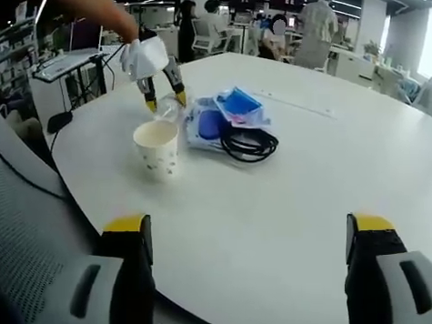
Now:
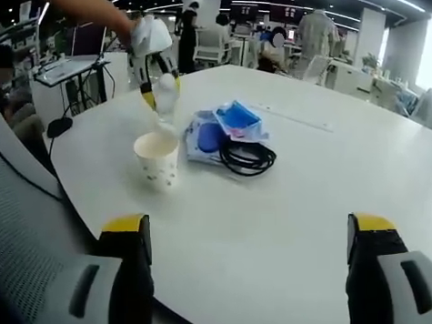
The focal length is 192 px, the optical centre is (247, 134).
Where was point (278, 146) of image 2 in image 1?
[280, 131]
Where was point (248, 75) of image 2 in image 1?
[249, 62]
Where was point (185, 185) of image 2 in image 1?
[186, 173]
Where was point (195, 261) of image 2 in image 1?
[197, 251]
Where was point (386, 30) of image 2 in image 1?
[388, 18]
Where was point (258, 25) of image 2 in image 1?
[258, 13]
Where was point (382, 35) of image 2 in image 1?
[383, 22]
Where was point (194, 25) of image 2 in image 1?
[193, 14]
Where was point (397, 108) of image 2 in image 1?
[400, 96]
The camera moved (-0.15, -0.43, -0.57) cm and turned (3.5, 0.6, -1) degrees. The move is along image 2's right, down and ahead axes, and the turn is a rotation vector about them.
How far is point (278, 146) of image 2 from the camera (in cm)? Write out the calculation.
In image 1: (280, 131)
Lens distortion: small
Without the rotation = (280, 131) rotated by (-3.5, -0.6, 1) degrees = (278, 143)
Shift in y = 143 - 146 = -3 px, too small to triangulate
Depth ~ 44.9 cm
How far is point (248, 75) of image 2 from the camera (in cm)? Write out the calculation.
In image 1: (249, 62)
Lens distortion: small
Without the rotation = (249, 62) rotated by (-3.5, -0.6, 1) degrees = (248, 75)
Shift in x = 248 - 248 = 0 px, too small to triangulate
Depth ~ 104.9 cm
